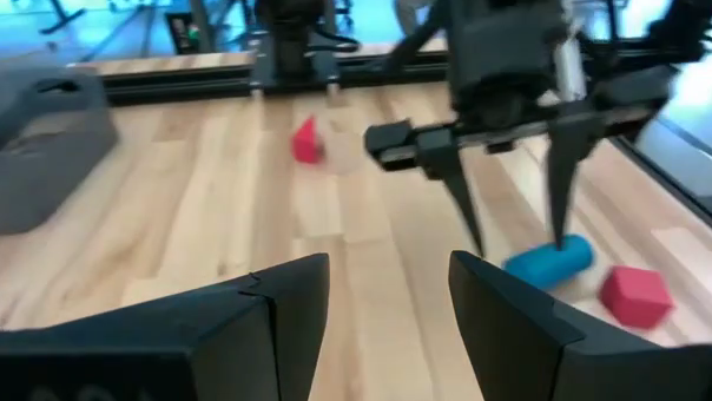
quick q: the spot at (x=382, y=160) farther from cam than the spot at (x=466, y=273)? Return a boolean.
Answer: True
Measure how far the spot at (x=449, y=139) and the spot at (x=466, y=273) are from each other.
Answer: Around 17.5 centimetres.
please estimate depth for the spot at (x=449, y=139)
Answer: Looks like 25.2 centimetres.
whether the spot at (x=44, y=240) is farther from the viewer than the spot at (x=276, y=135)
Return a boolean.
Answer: False
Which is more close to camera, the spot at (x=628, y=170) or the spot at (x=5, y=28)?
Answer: The spot at (x=628, y=170) is nearer the lens.
